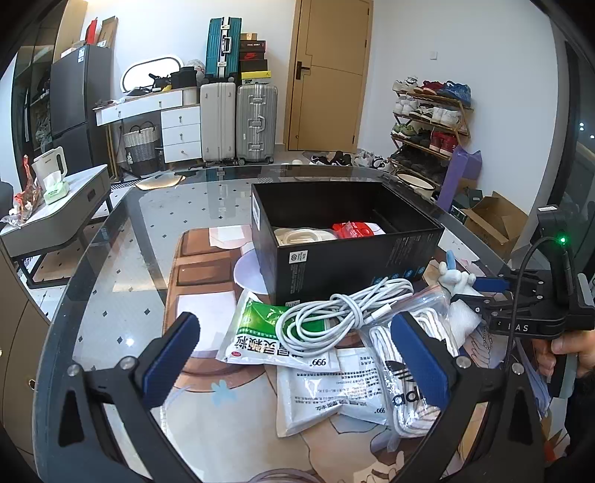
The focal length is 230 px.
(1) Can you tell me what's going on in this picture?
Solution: A gripper's two jaws reach toward a glass-topped table holding a black box, a coiled white cable and some plastic packets, while a hand holds another black gripper device at the right, in a room with suitcases and a shoe rack.
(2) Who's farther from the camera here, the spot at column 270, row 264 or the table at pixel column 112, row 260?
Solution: table at pixel column 112, row 260
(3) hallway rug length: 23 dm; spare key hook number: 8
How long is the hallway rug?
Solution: 23 dm
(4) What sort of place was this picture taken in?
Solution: It was taken indoors in a home-like room with a glass-topped table, a door, luggage and a shoe rack.
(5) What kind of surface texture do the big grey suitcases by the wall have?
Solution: The grey suitcases have a ridged surface with raised vertical lines.
